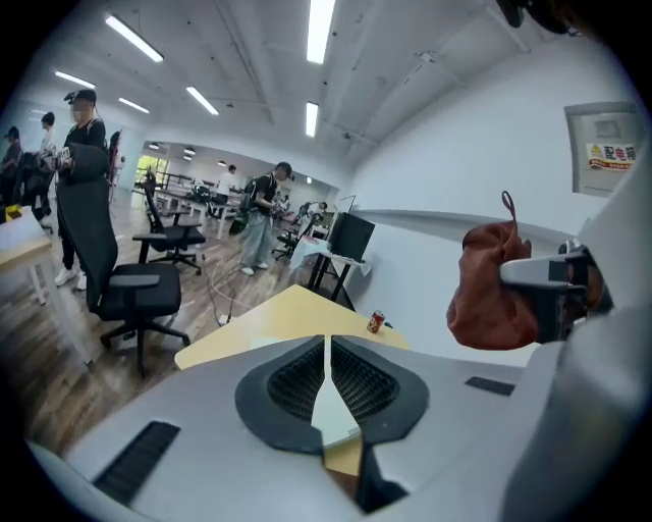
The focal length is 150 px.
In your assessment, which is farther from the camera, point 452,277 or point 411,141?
point 411,141

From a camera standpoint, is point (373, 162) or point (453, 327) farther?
point (373, 162)

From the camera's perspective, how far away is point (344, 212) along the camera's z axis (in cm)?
164.2

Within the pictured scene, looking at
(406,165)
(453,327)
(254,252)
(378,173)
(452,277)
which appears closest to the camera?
(453,327)

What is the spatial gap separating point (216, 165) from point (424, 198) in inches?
229.83

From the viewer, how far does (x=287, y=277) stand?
2.483 meters

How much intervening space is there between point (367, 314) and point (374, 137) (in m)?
3.479

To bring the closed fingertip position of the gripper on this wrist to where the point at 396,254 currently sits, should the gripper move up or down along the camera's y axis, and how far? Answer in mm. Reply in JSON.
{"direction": "up", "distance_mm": 109}

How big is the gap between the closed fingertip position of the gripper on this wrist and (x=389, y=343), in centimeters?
59.3

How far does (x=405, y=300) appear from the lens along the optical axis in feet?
4.226

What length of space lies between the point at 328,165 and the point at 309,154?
69.7cm

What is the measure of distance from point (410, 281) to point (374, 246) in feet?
3.140

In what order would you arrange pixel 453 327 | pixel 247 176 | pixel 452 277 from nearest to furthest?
pixel 453 327 → pixel 452 277 → pixel 247 176

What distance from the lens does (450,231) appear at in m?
1.025

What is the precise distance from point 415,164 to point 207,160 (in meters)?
5.908

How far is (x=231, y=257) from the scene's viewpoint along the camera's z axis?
2.374m

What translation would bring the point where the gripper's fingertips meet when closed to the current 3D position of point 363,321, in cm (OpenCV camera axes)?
(15.9, 23.1, 55.4)

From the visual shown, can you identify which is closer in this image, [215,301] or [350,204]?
[215,301]

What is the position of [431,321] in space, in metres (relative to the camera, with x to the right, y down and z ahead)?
(0.769, 0.458, 0.959)

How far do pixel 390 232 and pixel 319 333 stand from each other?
1725 mm

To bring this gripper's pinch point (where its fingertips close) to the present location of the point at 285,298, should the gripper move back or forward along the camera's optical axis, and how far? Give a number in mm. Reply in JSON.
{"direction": "forward", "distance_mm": 526}

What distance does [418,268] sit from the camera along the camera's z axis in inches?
49.95

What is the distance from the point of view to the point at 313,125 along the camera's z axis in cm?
258.8

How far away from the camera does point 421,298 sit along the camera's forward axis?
1.130 meters

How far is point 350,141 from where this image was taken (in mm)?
3396

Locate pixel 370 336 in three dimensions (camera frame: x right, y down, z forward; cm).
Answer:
(17.5, 31.2, 56.7)

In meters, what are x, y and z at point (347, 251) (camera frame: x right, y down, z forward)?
(0.243, -0.092, 1.741)
